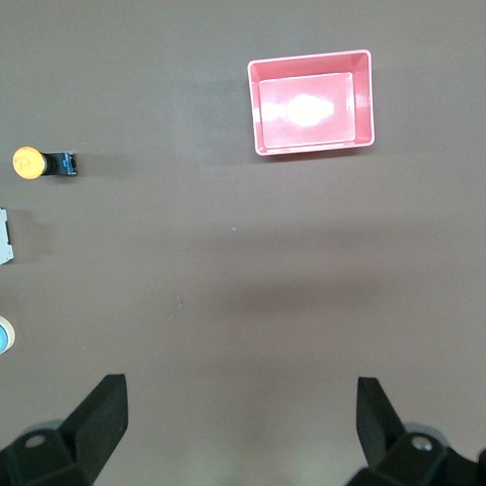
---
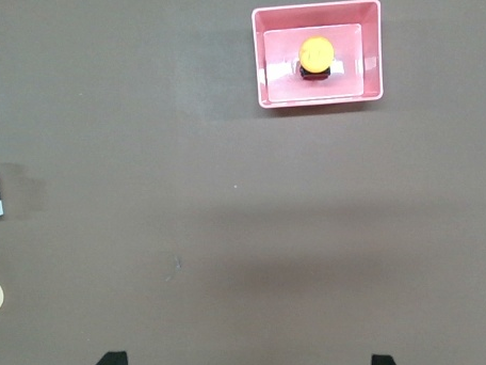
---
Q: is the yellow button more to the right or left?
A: right
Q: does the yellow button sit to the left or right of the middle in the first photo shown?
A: left
